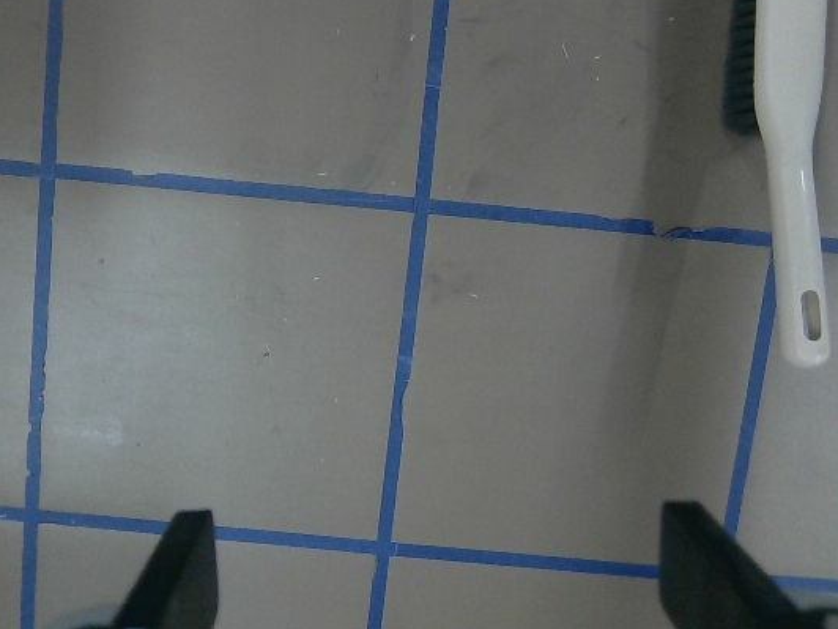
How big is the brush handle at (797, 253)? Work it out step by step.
Actual span ≈ 12.2 cm
Edge pixels: (791, 153), (805, 367)
Span in pixels = √((805 − 791)² + (367 − 153)²) = 214 px
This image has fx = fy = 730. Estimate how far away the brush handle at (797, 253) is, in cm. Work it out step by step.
Depth = focal length × actual span / span in pixels = 730 × 12.2 / 214 = 41.6 cm
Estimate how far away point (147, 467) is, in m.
0.502
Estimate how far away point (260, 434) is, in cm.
49.9
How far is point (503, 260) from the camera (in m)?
0.484
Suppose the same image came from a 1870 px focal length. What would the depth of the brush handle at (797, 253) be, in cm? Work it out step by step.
Depth = focal length × actual span / span in pixels = 1870 × 12.2 / 214 = 106.6 cm
